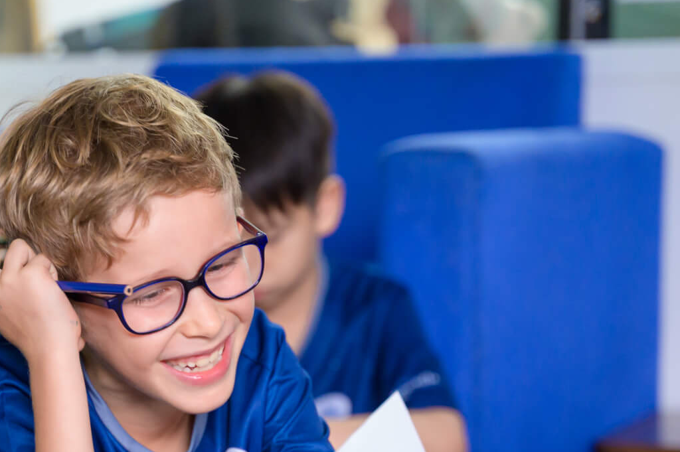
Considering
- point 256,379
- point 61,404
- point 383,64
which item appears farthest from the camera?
point 383,64

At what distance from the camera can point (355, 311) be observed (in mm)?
1523

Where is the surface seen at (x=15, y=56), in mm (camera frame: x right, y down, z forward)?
(-838, -440, 2975)

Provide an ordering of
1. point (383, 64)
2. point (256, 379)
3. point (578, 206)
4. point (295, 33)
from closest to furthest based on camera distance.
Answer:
point (256, 379)
point (578, 206)
point (383, 64)
point (295, 33)

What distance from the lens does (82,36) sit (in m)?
3.04

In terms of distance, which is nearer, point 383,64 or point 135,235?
point 135,235

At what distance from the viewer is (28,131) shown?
0.84 metres

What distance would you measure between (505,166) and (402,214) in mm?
166

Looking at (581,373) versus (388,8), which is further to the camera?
(388,8)

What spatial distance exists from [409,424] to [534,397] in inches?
51.5

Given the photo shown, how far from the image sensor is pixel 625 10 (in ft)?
8.91

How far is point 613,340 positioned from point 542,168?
21.0 inches

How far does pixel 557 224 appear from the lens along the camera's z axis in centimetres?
197

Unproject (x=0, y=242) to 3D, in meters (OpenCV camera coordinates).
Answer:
(-0.26, 0.01, 0.87)

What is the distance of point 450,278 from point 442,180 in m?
0.14

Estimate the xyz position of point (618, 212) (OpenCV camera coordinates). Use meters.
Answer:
(0.52, -0.02, 2.27)

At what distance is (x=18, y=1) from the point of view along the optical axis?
309 centimetres

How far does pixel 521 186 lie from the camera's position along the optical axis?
1.82 m

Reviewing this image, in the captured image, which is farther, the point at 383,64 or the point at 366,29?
the point at 366,29

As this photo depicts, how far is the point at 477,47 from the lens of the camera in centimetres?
285

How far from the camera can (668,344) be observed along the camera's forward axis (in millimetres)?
2673

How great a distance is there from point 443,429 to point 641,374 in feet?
4.00

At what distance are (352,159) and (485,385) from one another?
0.77m
